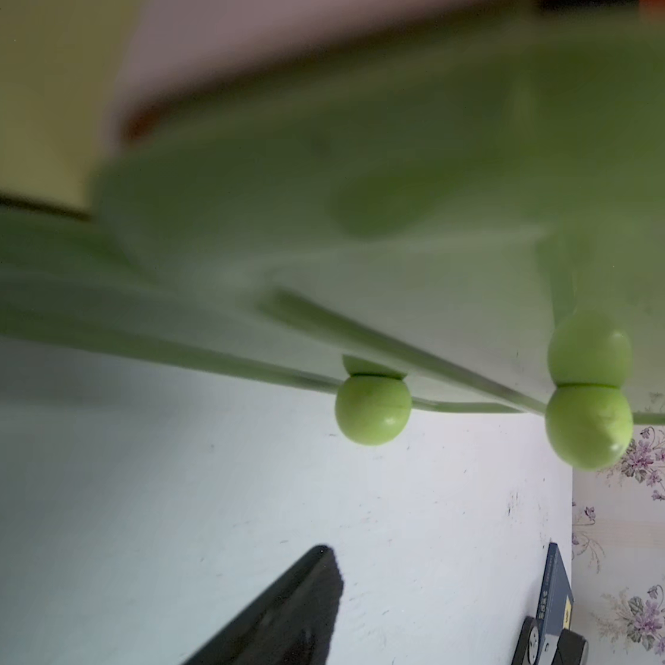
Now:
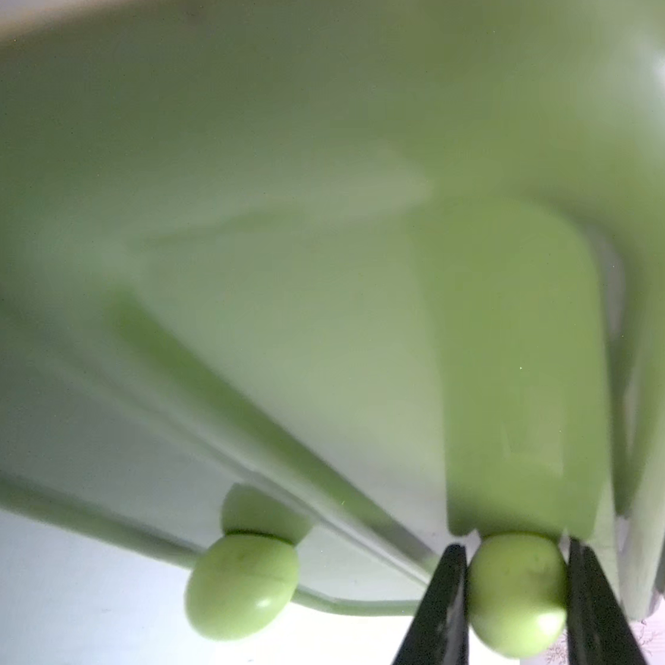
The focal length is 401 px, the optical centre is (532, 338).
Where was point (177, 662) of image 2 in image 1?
[265, 426]
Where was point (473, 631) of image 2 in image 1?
moved
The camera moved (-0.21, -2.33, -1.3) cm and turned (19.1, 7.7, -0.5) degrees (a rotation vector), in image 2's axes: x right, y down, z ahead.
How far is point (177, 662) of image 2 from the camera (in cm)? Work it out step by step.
Match in image 1: (265, 426)
Lens distortion: small, but non-square pixels can throw off triangulation
Depth by eye ≈ 12.2 cm
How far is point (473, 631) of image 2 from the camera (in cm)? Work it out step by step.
Match in image 1: it moved, so can't triangulate
Depth by eye ≈ 6.9 cm
